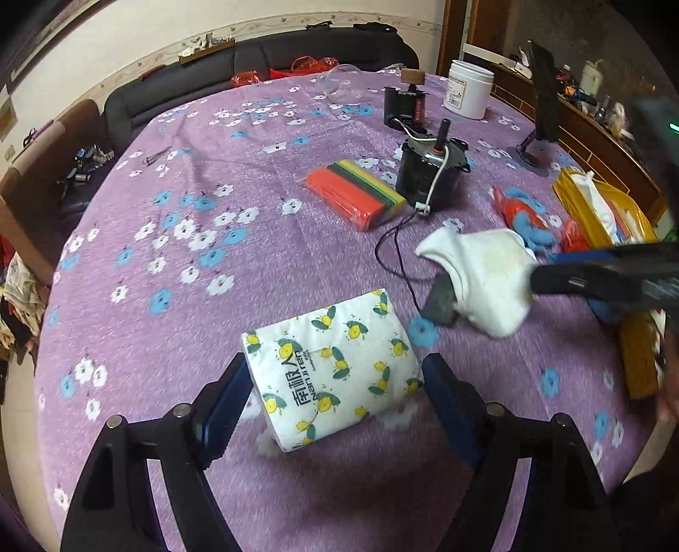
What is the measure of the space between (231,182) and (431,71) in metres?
1.842

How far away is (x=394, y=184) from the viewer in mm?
244

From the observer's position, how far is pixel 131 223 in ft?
0.727

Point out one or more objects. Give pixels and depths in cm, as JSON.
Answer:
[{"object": "black motor", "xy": [429, 174], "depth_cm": 19.2}, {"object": "grey plug", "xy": [441, 301], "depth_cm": 15.9}, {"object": "tissue pack", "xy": [331, 373], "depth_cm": 10.3}, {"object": "striped sponge pack", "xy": [361, 191], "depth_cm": 21.1}, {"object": "white jar", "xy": [466, 93], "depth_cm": 33.4}]

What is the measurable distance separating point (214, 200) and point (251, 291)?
0.401 feet

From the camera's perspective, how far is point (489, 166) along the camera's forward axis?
27.6 cm

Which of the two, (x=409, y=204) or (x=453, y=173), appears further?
(x=409, y=204)

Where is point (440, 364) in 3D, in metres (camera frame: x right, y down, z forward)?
(0.045, 0.034, 0.104)

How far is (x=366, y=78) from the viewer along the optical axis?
47.5 centimetres

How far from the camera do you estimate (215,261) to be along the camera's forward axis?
0.193 m

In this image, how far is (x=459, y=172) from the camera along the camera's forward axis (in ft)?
0.632

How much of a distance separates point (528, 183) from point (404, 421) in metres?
0.335

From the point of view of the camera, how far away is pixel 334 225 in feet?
0.698

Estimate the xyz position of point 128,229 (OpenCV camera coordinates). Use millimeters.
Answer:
(-235, -63, 217)

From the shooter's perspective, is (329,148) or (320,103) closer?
(329,148)

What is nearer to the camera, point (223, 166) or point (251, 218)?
point (251, 218)

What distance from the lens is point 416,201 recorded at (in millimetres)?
215

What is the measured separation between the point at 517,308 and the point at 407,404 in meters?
0.097
